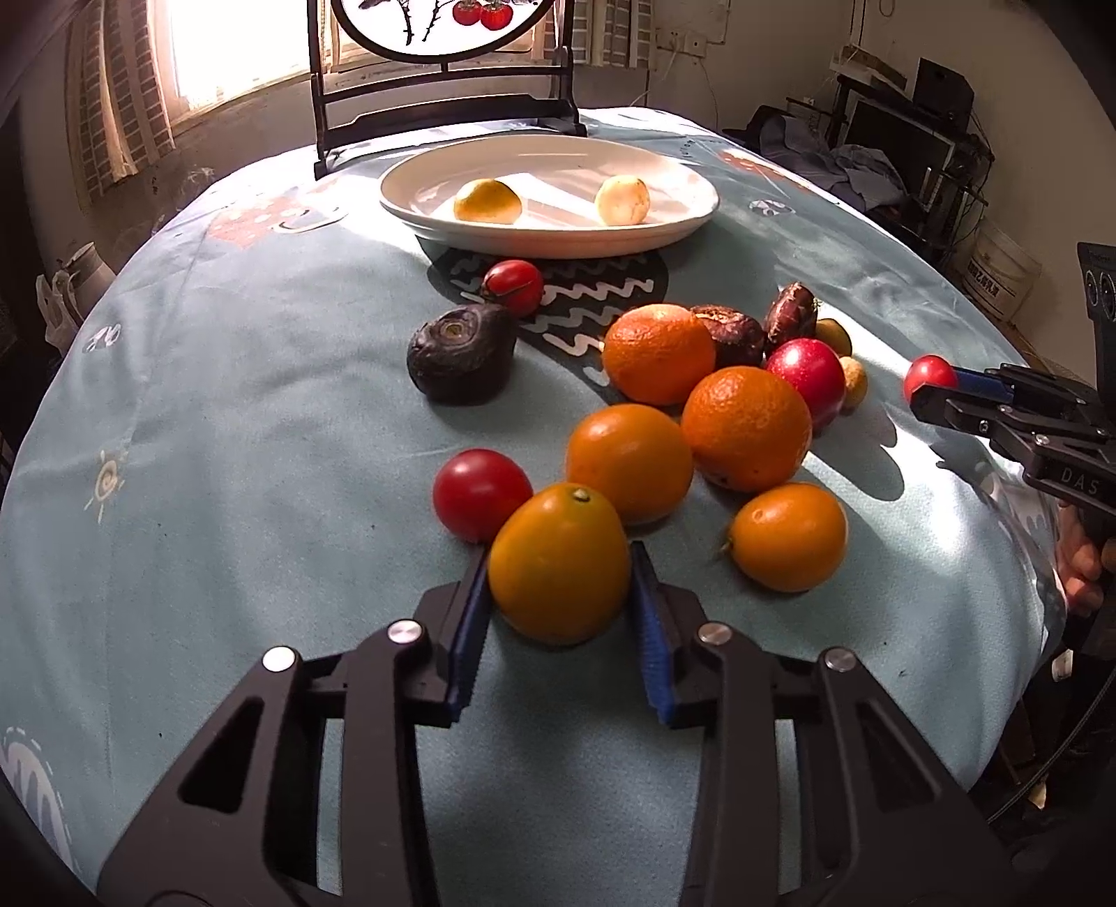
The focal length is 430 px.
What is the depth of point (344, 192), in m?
0.327
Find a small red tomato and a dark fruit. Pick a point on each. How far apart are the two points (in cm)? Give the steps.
Small red tomato: at (482, 486), depth: about 11.9 cm
Dark fruit: at (459, 357), depth: about 15.6 cm
Offset across the image: about 4.7 cm
Depth offset = 15.6 - 11.9 = 3.7 cm
Distance = sqrt(offset across the image^2 + depth offset^2) = sqrt(4.7^2 + 3.7^2) = 6.0 cm
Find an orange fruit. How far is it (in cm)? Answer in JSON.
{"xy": [656, 351], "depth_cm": 14.9}
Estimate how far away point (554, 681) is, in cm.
10.4
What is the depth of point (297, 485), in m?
0.139
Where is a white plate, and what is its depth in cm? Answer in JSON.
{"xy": [556, 174], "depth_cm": 33.9}
